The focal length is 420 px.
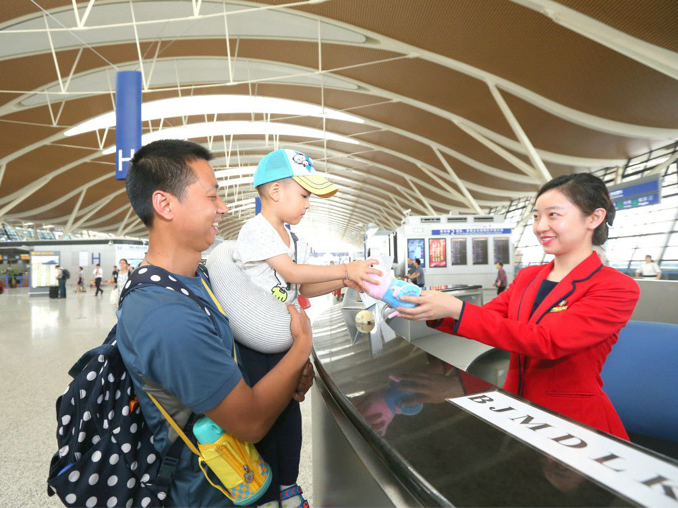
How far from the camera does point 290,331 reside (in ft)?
5.16

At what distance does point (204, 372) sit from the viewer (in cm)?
100

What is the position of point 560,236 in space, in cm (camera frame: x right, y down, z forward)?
(91, -7, 173)

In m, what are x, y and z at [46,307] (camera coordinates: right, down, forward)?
(-11.26, 2.06, 15.95)

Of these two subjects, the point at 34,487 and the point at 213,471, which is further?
the point at 34,487

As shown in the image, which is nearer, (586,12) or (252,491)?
(252,491)

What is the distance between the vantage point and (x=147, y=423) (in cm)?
115

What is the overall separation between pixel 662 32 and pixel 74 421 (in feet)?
45.4

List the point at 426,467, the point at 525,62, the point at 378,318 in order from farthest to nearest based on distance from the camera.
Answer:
the point at 525,62
the point at 378,318
the point at 426,467

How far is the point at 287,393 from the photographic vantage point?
120 centimetres

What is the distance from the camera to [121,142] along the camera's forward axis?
8.01 meters

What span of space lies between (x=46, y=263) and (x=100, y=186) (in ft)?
31.4

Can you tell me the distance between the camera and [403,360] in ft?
5.40

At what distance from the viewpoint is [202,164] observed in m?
1.32

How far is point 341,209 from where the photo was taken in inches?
2113

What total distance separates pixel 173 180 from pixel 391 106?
64.8 ft

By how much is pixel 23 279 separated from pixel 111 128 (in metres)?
18.1

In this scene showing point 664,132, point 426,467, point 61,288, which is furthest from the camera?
point 61,288

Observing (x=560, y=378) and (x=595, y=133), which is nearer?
(x=560, y=378)

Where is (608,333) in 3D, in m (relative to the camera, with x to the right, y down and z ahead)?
(0.99, 0.29, 1.55)

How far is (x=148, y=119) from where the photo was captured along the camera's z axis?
69.1 feet

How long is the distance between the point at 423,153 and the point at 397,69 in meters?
9.84

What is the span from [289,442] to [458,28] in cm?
1371
